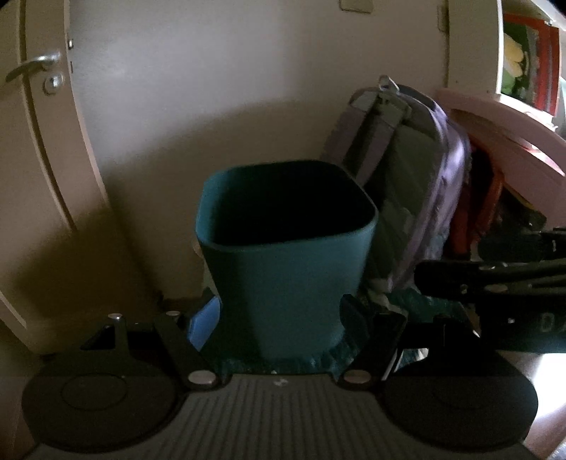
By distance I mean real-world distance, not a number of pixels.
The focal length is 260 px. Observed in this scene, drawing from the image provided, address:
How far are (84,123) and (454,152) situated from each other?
2.525 feet

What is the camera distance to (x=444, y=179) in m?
0.365

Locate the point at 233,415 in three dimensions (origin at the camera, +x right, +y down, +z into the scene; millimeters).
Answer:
(-10, 38, 46)

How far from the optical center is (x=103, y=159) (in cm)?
57.6

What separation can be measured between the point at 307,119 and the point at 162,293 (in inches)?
31.00

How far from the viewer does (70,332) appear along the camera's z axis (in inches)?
29.16

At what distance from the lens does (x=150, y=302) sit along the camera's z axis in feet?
2.640

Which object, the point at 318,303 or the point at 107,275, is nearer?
the point at 318,303

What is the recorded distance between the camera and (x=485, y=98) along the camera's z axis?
39.8cm

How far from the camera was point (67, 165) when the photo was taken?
463mm

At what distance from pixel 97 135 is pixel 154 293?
56.0 centimetres

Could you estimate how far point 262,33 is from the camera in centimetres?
46.2

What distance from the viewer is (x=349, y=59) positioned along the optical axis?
0.513 metres

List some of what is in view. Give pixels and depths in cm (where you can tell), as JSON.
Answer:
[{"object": "teal trash bin", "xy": [287, 262], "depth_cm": 26.9}, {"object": "teal rug", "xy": [421, 301]}]

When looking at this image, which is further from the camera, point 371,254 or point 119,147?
point 119,147

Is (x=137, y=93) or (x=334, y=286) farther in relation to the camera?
(x=137, y=93)

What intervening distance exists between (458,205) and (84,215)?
909 millimetres

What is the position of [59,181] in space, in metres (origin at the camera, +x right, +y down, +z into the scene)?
(-0.552, -0.133, 0.472)
